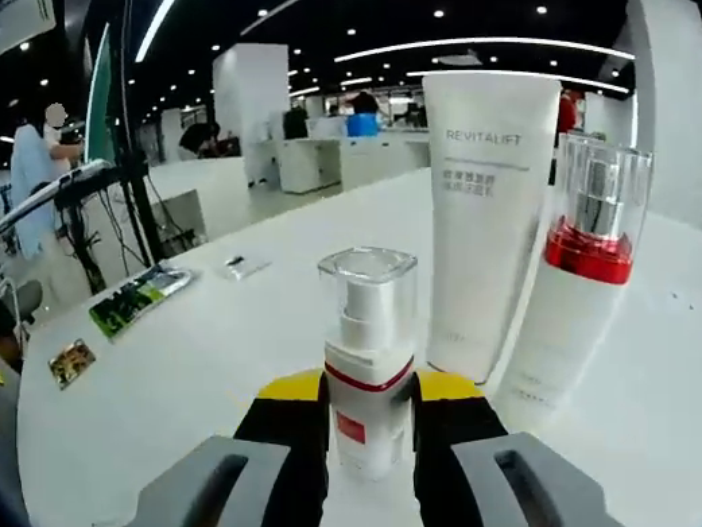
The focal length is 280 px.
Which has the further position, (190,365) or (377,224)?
(377,224)

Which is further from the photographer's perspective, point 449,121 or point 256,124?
point 256,124

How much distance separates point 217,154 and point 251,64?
1.525m

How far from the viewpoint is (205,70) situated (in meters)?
3.928

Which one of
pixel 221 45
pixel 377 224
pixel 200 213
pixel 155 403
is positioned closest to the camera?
pixel 155 403

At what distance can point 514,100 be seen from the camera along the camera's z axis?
0.080 m

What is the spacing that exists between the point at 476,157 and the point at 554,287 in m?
0.058

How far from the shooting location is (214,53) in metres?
3.455

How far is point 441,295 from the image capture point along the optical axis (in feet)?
0.431

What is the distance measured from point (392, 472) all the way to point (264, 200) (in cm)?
365.8

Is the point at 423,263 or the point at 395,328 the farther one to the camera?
the point at 423,263

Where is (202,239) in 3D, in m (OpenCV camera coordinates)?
(-1.029, -0.155, 1.782)

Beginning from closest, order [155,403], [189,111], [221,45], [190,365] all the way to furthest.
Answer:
[155,403] < [190,365] < [221,45] < [189,111]

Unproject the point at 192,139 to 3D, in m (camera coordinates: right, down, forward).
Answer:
(-2.469, -1.843, 3.571)

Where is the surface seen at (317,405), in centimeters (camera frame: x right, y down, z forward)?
(-1.1, 4.4, 8.1)

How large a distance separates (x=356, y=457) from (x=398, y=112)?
5786mm

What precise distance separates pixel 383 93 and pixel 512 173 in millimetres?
5854

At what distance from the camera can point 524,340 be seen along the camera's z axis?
0.102 m

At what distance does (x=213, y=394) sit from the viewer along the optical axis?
0.583ft

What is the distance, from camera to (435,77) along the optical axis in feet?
0.318

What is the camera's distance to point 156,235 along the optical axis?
1.817 ft

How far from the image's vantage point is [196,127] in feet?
11.776

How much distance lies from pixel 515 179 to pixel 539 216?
0.018 meters
